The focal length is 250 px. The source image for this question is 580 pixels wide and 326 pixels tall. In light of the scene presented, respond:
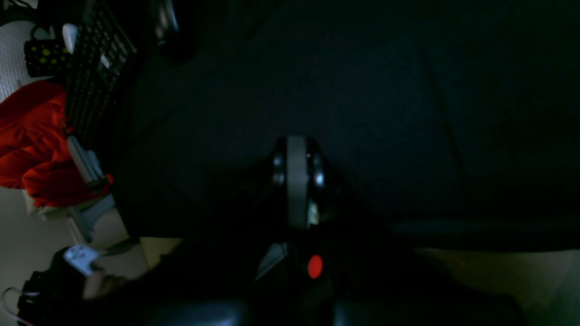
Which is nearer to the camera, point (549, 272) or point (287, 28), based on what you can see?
point (549, 272)

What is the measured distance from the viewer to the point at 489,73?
0.14m

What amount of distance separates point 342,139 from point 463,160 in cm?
9.0

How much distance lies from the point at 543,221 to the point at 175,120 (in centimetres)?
44.6

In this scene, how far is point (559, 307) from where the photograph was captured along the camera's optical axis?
150 millimetres

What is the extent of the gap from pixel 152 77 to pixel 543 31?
476 mm

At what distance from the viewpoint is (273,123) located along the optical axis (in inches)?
10.48

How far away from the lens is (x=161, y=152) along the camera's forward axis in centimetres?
47.2

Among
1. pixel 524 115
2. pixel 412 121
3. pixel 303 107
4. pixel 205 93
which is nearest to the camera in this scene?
pixel 524 115

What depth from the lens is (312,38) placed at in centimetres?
20.9

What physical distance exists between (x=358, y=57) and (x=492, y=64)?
0.276 ft

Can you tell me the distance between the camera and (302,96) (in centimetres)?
23.2

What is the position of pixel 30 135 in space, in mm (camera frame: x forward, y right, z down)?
(893, -978, -111)

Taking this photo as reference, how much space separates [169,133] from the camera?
1.416ft

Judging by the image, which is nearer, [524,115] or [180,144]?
[524,115]

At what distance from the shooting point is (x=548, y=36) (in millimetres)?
122

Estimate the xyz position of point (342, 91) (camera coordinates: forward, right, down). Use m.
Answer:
(0.204, 0.040, -0.062)

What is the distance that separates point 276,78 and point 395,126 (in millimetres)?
127

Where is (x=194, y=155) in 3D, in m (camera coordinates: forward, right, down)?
(0.396, -0.161, -0.015)

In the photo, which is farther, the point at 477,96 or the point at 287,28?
the point at 287,28

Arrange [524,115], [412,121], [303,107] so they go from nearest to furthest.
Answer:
[524,115], [412,121], [303,107]

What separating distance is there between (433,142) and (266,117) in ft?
0.55

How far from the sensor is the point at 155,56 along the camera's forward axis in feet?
1.28
